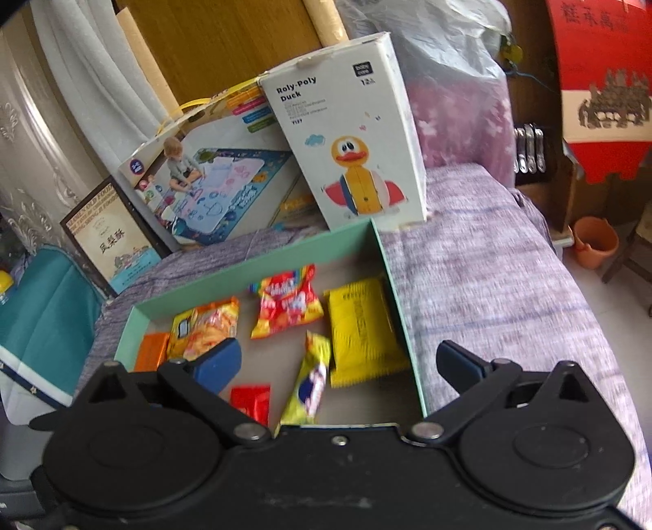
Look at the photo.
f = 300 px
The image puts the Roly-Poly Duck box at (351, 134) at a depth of thirty-two centimetres.
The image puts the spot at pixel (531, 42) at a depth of thirty-nine centimetres.
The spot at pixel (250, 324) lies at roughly thirty-six centimetres from the camera.
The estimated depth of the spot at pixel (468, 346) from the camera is twenty-five centimetres.
